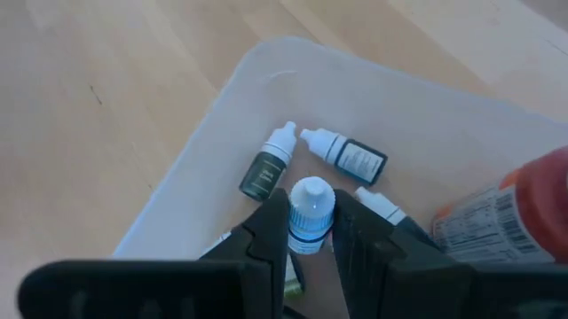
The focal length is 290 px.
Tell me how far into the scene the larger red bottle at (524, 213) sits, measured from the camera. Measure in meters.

Estimated at 0.088 m.

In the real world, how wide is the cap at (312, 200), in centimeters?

The cap at (312, 200): about 1.4 cm.

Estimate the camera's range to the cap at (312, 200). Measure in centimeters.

The cap at (312, 200) sits about 9.0 cm away.

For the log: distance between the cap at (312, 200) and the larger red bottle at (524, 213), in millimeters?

It's about 66 mm.

